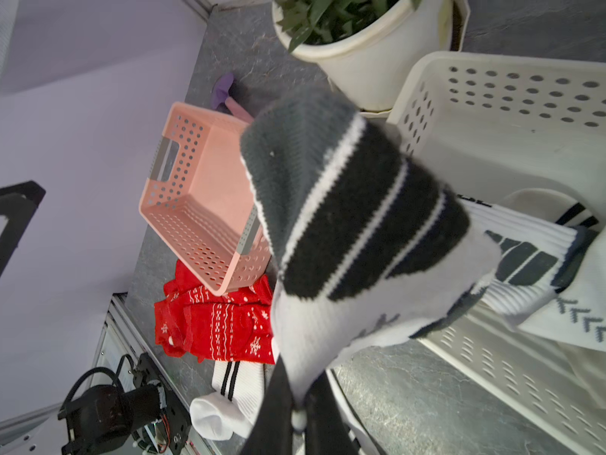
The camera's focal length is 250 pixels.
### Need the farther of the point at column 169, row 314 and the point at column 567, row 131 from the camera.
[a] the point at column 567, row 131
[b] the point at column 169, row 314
[b]

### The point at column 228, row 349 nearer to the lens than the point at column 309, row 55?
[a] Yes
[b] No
[b]

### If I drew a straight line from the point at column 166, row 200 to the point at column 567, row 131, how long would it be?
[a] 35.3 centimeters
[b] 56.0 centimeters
[b]

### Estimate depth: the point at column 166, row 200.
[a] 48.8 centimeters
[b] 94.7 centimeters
[a]

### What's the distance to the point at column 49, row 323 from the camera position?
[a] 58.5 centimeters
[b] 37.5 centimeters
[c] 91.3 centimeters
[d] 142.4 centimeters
[a]

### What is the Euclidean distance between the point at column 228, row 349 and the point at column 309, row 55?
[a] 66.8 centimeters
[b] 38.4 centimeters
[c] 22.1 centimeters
[b]

